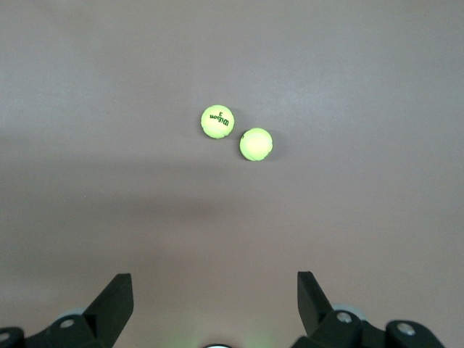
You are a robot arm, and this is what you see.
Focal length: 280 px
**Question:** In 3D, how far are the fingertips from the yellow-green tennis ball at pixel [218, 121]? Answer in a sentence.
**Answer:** The Euclidean distance from the gripper fingertips to the yellow-green tennis ball at pixel [218, 121] is 42.8 cm.

